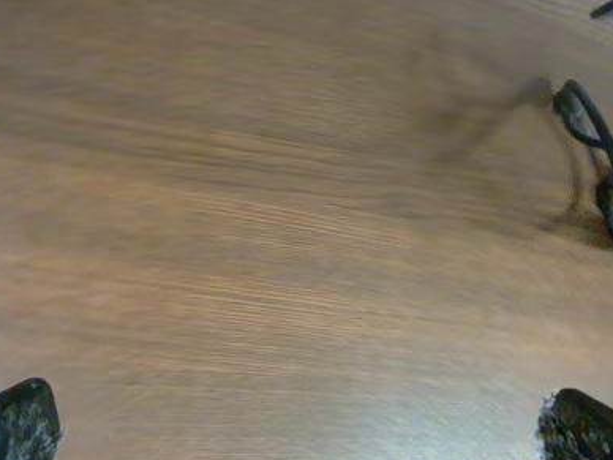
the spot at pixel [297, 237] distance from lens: 30cm
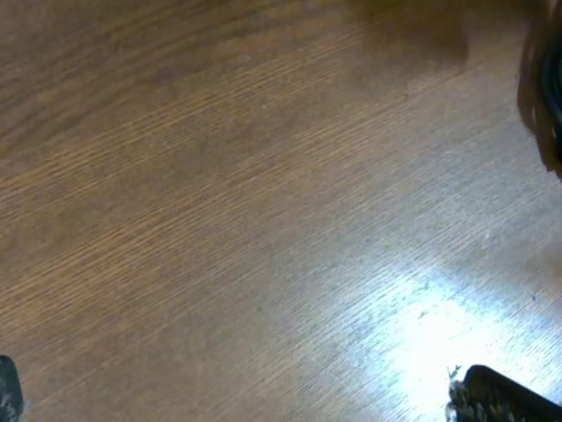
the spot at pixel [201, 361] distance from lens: 24cm
